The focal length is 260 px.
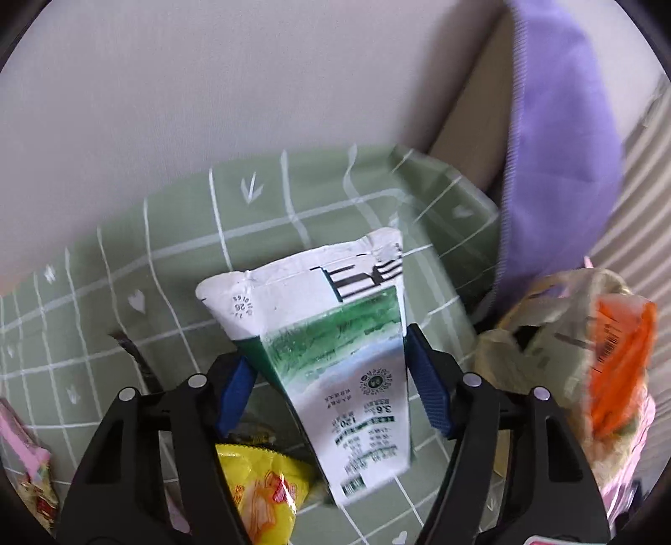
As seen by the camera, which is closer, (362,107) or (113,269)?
(113,269)

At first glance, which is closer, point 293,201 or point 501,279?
point 293,201

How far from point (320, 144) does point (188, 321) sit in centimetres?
15.3

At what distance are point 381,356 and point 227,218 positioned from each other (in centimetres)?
11.2

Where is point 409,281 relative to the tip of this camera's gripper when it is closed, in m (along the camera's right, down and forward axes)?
(0.055, -0.027, 0.047)

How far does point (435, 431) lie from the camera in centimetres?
16.0

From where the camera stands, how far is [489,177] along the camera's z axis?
0.170 metres

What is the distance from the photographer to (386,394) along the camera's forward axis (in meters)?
0.102

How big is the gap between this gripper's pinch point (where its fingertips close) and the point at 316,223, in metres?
0.069

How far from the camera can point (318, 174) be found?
16.1 centimetres

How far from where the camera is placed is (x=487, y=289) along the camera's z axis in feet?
0.679

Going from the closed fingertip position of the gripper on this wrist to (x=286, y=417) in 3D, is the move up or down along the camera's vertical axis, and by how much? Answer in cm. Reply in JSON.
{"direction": "down", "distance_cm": 5.5}

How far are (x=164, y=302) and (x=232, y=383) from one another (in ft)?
0.278

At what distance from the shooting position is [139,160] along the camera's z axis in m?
0.123

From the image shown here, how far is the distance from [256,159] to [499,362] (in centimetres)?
21.6

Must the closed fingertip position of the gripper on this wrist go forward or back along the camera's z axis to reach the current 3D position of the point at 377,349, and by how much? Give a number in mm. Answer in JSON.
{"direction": "back", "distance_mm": 36}

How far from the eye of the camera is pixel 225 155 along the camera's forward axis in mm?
155

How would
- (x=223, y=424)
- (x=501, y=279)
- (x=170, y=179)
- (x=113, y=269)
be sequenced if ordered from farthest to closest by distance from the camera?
(x=501, y=279) > (x=170, y=179) > (x=113, y=269) > (x=223, y=424)

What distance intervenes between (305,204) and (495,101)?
0.520ft

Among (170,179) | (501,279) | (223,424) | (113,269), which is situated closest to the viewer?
(223,424)

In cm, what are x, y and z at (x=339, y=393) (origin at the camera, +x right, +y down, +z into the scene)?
(0.3, 4.9, 9.4)

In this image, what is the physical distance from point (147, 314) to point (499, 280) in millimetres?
266

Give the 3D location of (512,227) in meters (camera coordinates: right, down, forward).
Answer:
(0.145, -0.035, 0.171)

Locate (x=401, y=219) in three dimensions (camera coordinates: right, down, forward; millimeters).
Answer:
(53, -39, 193)

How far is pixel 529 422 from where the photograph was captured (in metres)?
0.052

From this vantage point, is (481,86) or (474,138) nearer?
(481,86)

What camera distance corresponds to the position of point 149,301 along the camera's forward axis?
128mm
